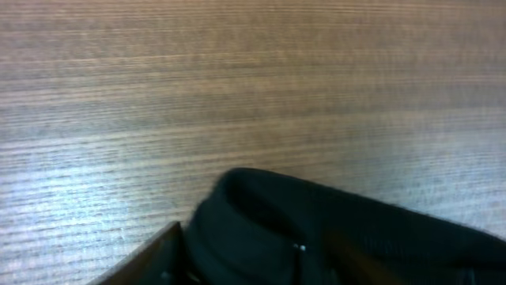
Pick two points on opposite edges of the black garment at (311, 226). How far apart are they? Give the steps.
Real size ≈ 13.1 cm
Edges: (188, 226), (462, 226)
Apparent size = 462 − 188 = 274 px
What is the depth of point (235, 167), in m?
0.118
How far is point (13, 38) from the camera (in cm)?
11.8
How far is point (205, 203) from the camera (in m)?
0.111
